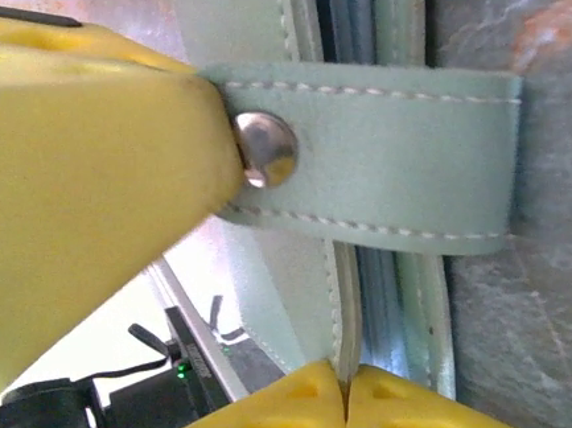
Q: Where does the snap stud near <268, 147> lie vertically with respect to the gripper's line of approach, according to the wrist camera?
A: 0.051 m up
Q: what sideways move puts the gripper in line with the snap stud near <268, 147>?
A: 0.010 m left
